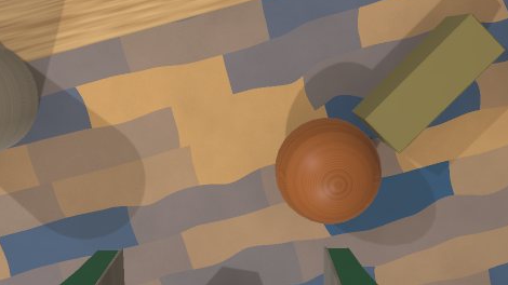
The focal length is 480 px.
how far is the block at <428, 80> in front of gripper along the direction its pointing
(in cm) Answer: 11.0 cm
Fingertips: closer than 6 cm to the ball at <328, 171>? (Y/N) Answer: N
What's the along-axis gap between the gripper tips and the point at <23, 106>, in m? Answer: 0.120 m
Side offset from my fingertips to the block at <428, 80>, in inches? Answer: 3.9 in right
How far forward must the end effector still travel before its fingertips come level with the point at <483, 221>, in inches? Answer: 5.8 in
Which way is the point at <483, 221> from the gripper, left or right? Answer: right
